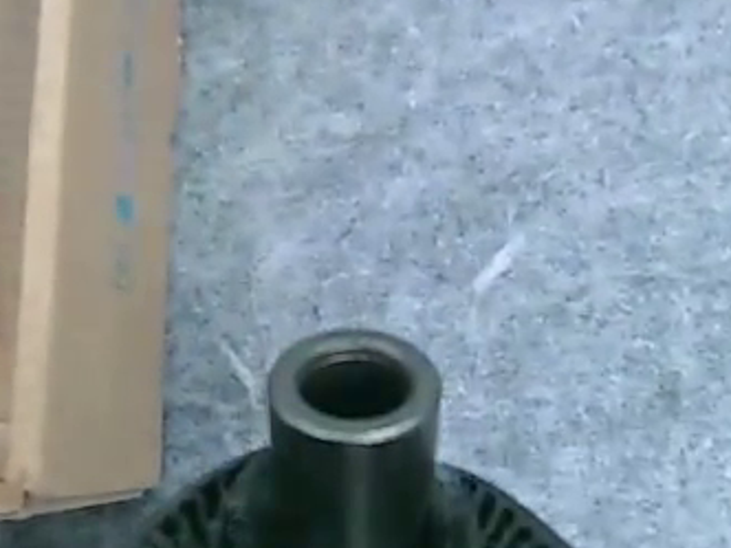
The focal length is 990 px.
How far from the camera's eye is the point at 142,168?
0.173 m

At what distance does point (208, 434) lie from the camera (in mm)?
186

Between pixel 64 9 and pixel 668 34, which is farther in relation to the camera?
pixel 668 34

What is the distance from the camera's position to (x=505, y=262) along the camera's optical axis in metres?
0.186

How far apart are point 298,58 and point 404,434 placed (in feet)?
0.373

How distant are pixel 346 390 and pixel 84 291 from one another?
54 millimetres

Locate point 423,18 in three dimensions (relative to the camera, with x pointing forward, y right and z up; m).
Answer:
(0.196, 0.012, 0.050)

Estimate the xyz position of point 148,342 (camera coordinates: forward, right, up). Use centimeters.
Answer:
(17.6, -3.8, -1.2)

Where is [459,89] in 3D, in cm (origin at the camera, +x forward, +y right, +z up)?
(19.3, 1.8, 3.6)

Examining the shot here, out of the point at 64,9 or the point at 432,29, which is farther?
the point at 432,29

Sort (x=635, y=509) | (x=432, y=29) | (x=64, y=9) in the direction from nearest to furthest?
1. (x=64, y=9)
2. (x=635, y=509)
3. (x=432, y=29)

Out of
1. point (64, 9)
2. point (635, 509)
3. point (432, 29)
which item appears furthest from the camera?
point (432, 29)

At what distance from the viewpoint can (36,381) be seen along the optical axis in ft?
0.444

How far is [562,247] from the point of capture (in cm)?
18.6

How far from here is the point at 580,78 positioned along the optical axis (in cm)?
19.1

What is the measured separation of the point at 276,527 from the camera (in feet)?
0.372

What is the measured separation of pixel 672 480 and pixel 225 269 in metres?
0.092

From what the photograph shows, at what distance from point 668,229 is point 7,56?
13.4 cm

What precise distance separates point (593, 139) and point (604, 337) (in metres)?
0.038

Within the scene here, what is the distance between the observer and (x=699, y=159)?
0.186 m

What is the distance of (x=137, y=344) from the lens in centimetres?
17.1

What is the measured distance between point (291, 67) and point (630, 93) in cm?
6.6
